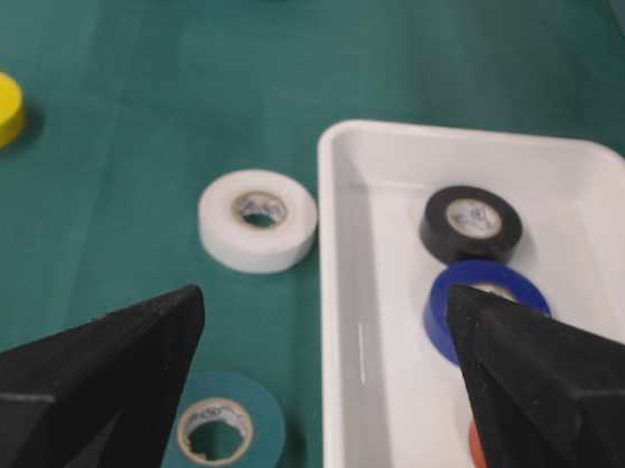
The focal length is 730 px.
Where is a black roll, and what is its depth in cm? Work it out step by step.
Position in the image: (467, 224)
Edge pixels: (421, 224), (521, 224)
Span in the image = 521 - 421 = 100 px
Physical span ≈ 6.7 cm
Distance from the camera = focal length · physical span / span in the image = 730 · 6.7 / 100 = 48.9 cm
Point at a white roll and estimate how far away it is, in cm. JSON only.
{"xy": [248, 247], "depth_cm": 44.6}
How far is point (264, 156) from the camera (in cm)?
52.7
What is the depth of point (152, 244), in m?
0.461
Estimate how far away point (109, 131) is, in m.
0.521
